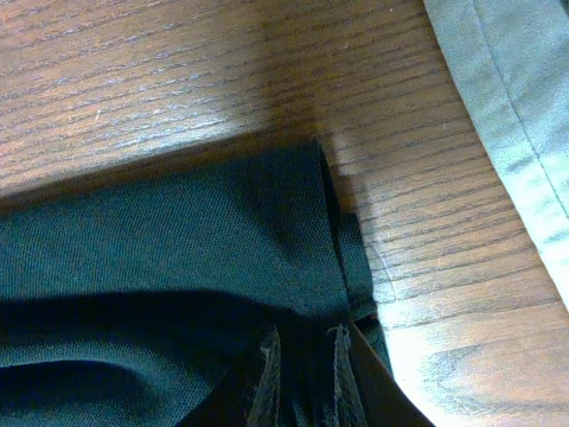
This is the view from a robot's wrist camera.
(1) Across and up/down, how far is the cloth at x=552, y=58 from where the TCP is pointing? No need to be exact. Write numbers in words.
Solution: Three inches to the right / three inches up
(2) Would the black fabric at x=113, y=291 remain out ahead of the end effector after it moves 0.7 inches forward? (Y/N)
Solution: Y
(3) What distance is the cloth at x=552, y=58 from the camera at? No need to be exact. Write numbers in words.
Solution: Four inches
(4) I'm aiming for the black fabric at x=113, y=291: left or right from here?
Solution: Left
